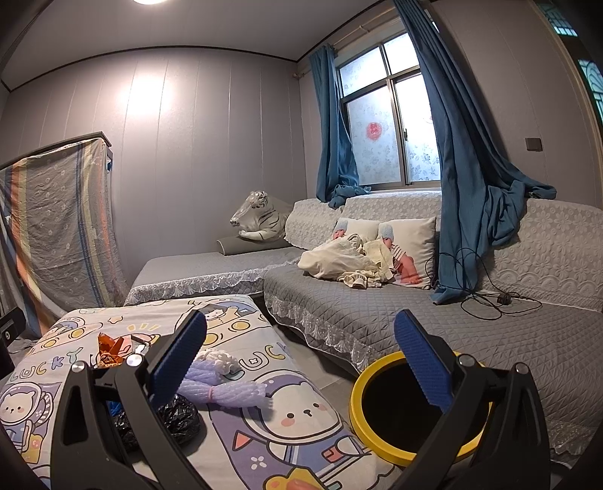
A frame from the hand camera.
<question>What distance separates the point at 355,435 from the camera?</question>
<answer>Approximately 232 millimeters.</answer>
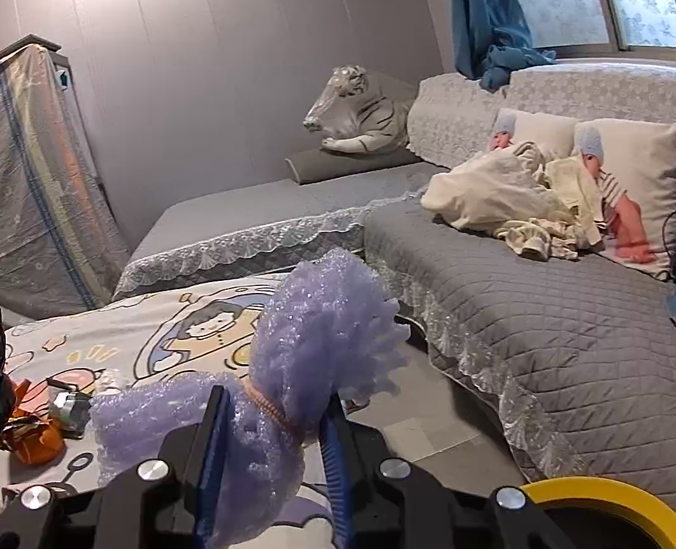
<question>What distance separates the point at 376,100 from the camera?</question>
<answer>Approximately 2044 millimeters.</answer>
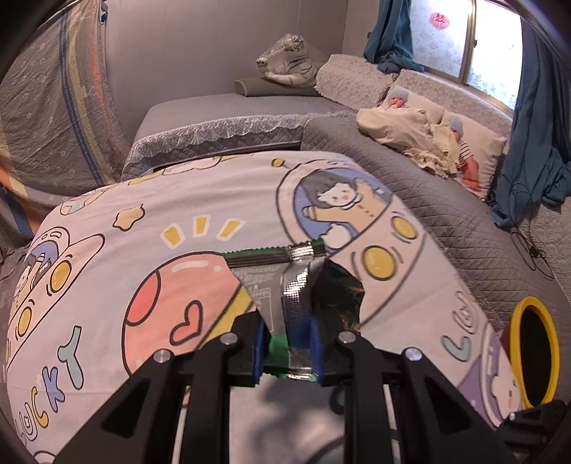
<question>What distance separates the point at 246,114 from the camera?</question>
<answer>Approximately 1045 millimeters.</answer>
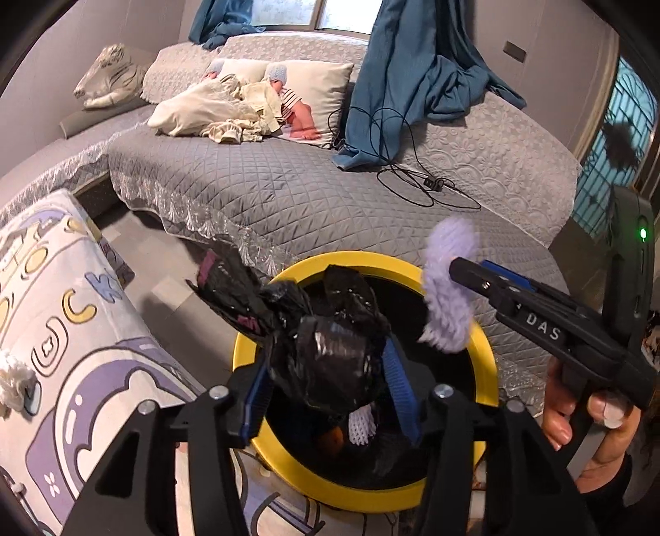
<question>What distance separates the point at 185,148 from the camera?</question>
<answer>Approximately 631 millimeters.</answer>
